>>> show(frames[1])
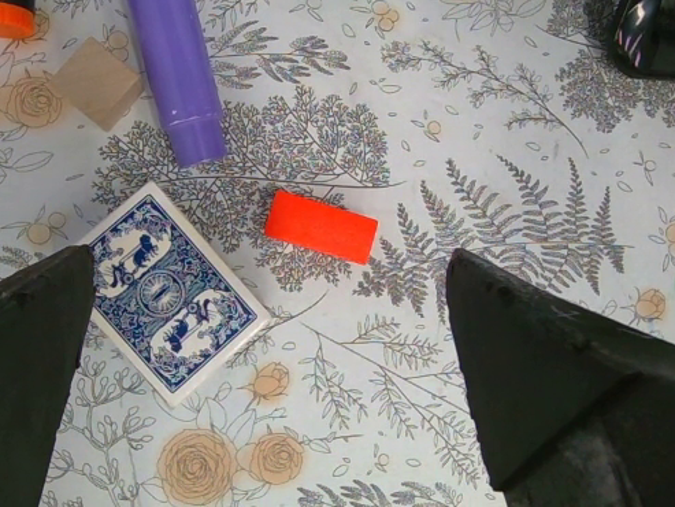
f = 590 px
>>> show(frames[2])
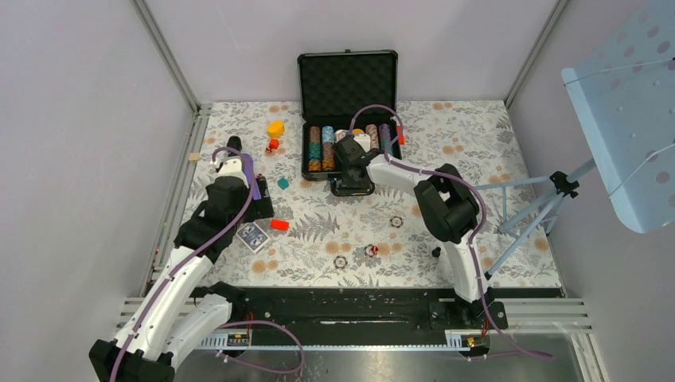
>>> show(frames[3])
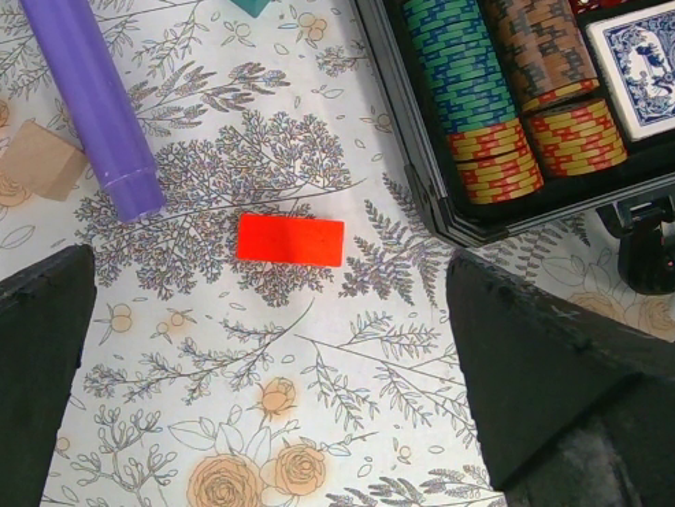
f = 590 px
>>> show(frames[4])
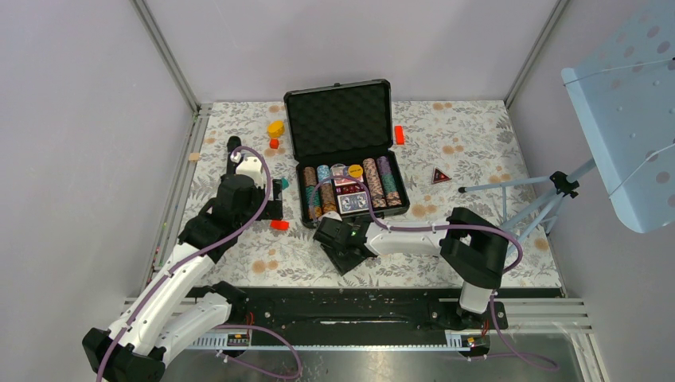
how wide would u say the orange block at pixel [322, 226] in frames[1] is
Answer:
25 millimeters
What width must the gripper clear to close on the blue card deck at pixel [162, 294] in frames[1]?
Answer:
63 millimeters
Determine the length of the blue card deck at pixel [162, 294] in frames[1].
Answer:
89 millimeters
